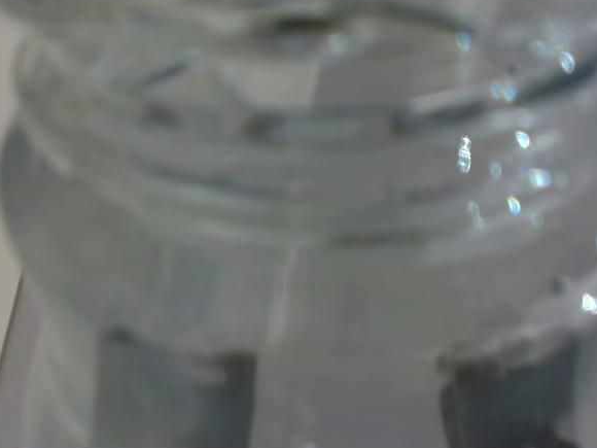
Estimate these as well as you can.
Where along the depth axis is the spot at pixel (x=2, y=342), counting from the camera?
29.0 centimeters.

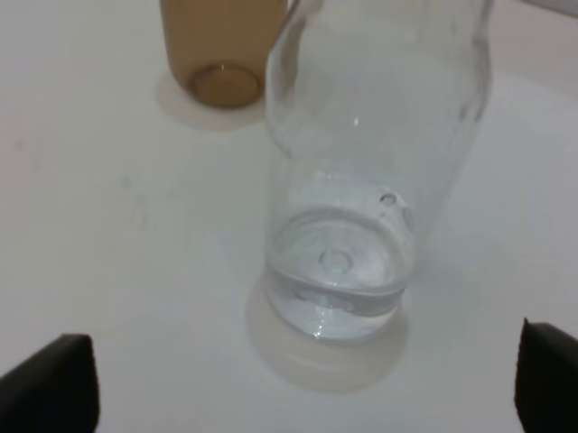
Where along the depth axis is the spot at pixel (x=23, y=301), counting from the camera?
22.1 centimeters.

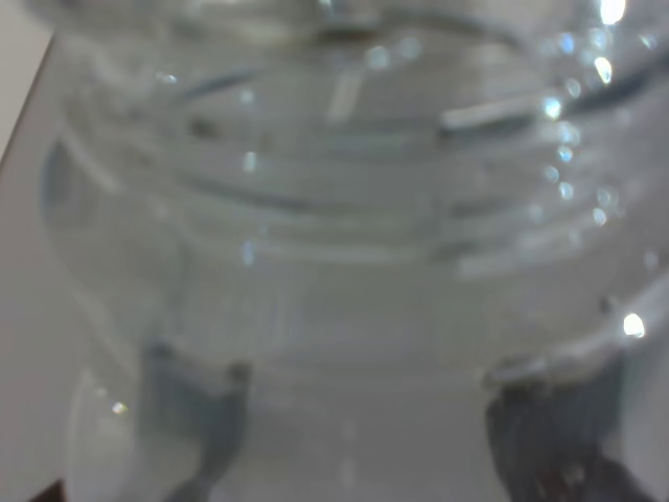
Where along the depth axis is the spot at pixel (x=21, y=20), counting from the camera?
26.3 centimeters.

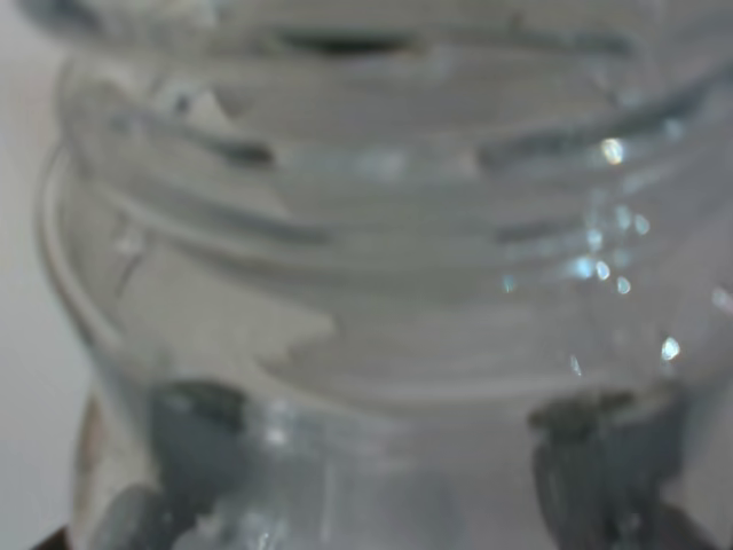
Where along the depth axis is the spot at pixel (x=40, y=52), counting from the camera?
29.2 centimeters.

